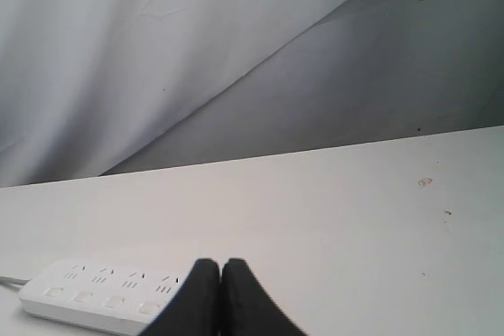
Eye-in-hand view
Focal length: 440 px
[request] The gripper must shift which way to line up with the power strip, left or right?
A. left B. right
[reply] A
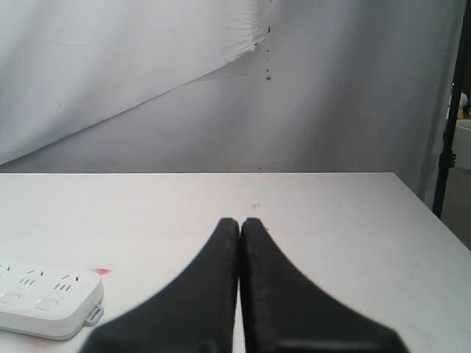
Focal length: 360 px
[request] The gripper must shift which way to line up with the power strip, left or right?
A. left B. right
[reply] A
